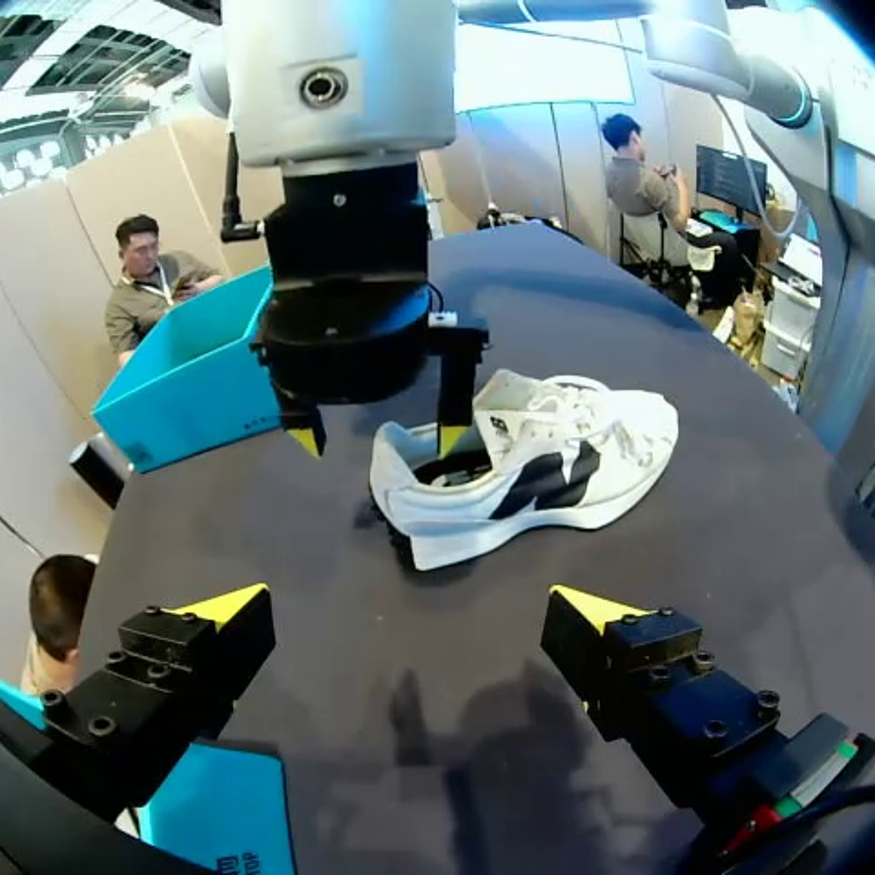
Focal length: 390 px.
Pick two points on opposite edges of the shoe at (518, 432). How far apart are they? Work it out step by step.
Real span ≈ 12.8 cm
Edge pixels: (503, 371), (541, 525)
Span in the image = √((541 − 503)² + (525 − 371)²) = 159 px
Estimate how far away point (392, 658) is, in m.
0.27
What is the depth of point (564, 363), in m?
0.47
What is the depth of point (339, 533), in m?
0.36
